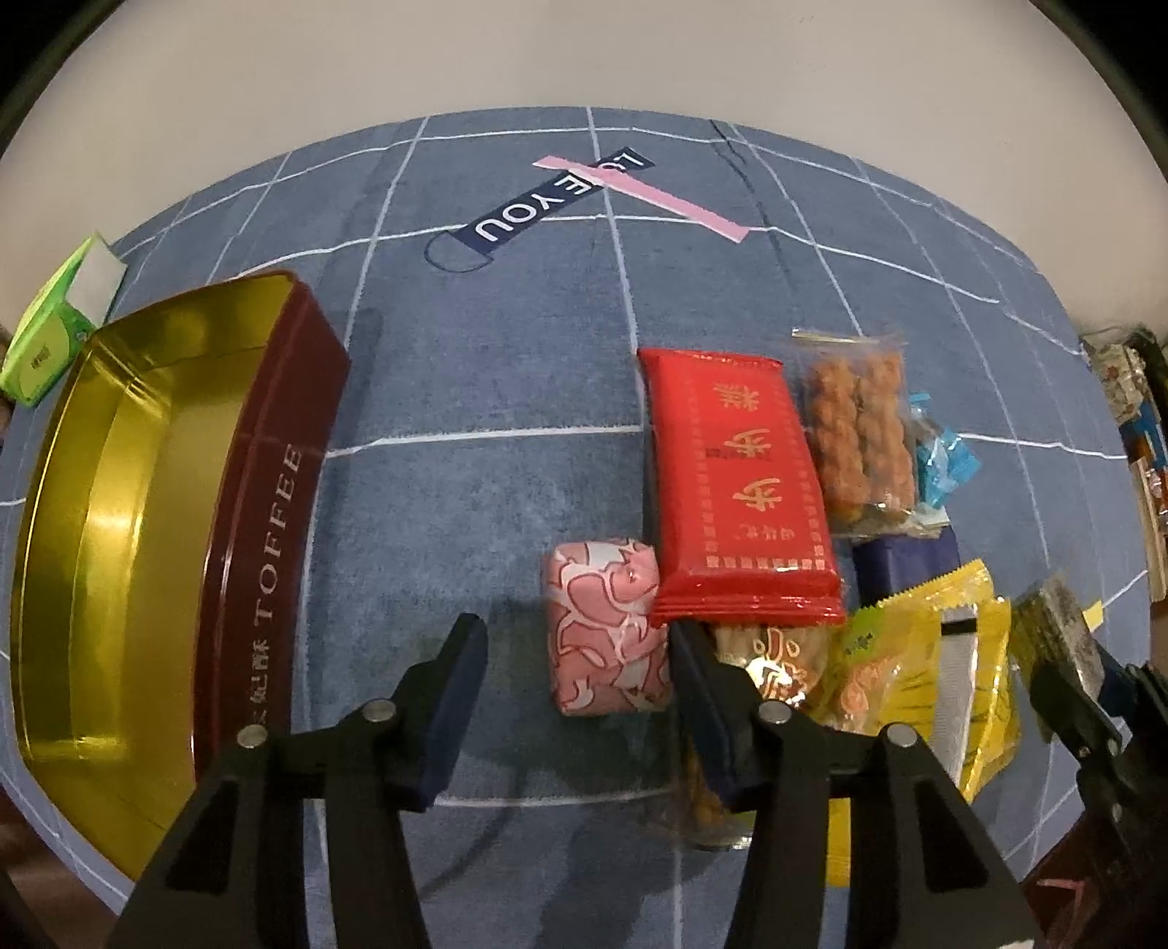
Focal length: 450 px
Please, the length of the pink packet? Approximately 4.8 cm.
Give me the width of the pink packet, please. That'd be about 3.0 cm.
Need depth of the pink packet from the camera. I'd estimate 11.5 cm.
